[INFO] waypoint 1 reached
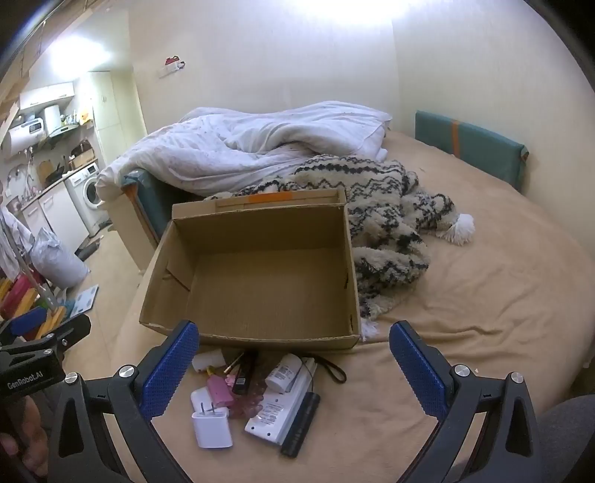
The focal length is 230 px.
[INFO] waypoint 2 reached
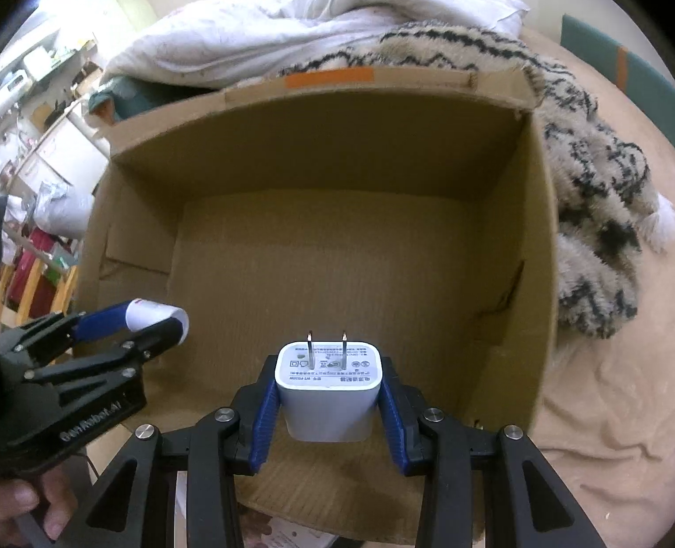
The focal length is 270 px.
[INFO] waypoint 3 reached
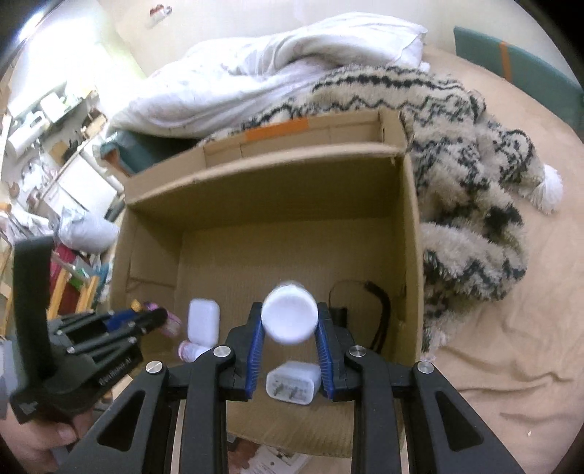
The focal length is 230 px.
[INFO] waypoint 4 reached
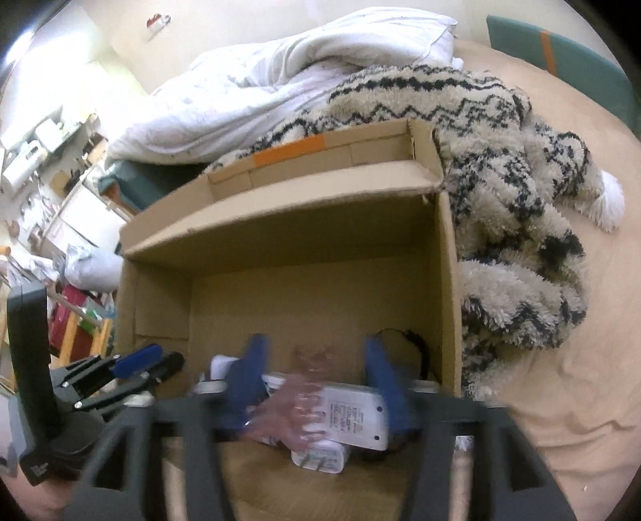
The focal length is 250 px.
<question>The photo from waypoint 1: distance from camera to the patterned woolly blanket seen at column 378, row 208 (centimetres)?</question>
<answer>Approximately 43.1 cm.</answer>
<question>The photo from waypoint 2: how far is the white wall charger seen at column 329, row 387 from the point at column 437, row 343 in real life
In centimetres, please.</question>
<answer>Roughly 10.5 cm.</answer>
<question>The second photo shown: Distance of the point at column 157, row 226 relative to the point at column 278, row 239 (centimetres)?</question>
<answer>Straight line: 12.7 cm.</answer>
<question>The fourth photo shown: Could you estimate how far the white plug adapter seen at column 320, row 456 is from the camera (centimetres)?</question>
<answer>About 15.1 cm.</answer>
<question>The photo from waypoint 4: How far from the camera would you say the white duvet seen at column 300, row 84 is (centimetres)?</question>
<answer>I'd estimate 42.3 cm.</answer>
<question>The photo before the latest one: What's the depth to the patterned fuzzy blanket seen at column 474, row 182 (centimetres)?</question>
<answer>Roughly 15.1 cm.</answer>
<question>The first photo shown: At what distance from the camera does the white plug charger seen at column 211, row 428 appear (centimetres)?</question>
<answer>The white plug charger seen at column 211, row 428 sits about 20.0 cm away.</answer>
